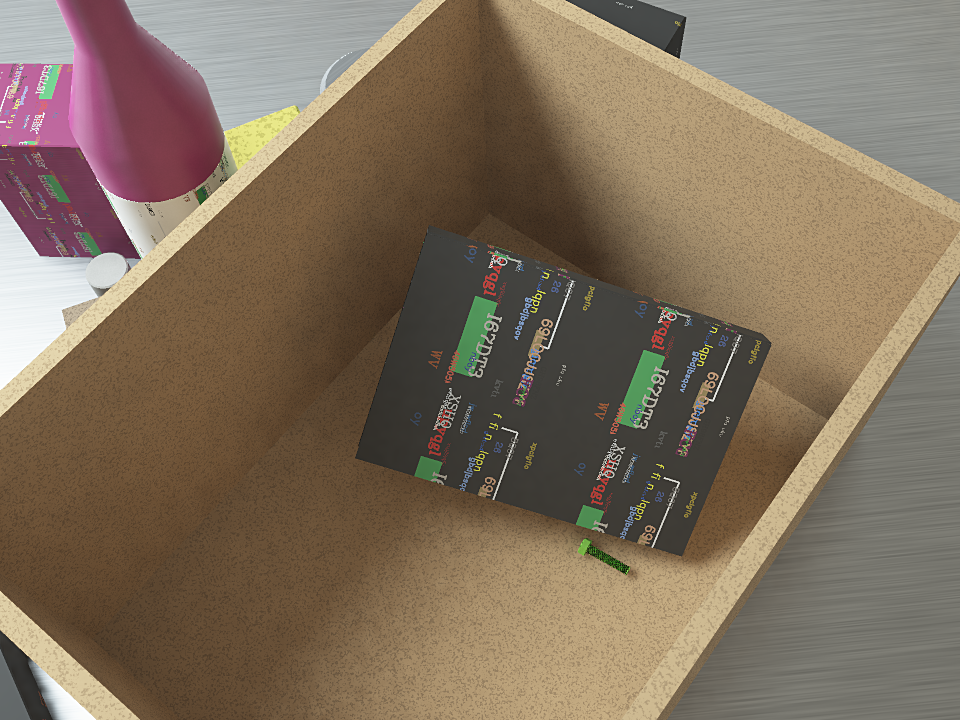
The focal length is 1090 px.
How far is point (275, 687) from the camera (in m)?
0.620
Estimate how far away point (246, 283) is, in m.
0.565
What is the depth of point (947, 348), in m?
0.710
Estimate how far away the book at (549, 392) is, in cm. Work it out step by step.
Real size: about 19.8 cm
Opposite edges: (392, 341), (726, 450)
Size in the image = sqrt((726 - 392)^2 + (450 - 341)^2) = 351 px
Distance from the camera = focal length * real size / size in the image = 1090 * 19.8 / 351 = 61.5 cm
